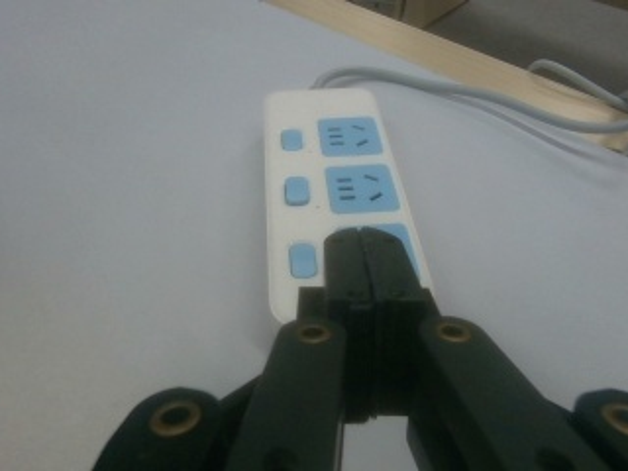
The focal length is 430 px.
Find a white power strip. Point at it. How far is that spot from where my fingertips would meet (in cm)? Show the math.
Where the fingertips would meet: pixel (354, 260), depth: about 11.2 cm
White power strip: pixel (334, 187), depth: about 21.9 cm
Ahead = object depth - fingertip depth = 21.9 - 11.2 = 10.7 cm
Right of the fingertips: about -0.2 cm
Down from the fingertips: about -3.1 cm
Straight-line distance = sqrt(ahead^2 + right^2 + down^2) = sqrt(10.7^2 + (-0.2)^2 + (-3.1)^2) = 11.1 cm
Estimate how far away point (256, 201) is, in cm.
25.3
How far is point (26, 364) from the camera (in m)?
0.188
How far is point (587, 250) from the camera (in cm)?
23.6
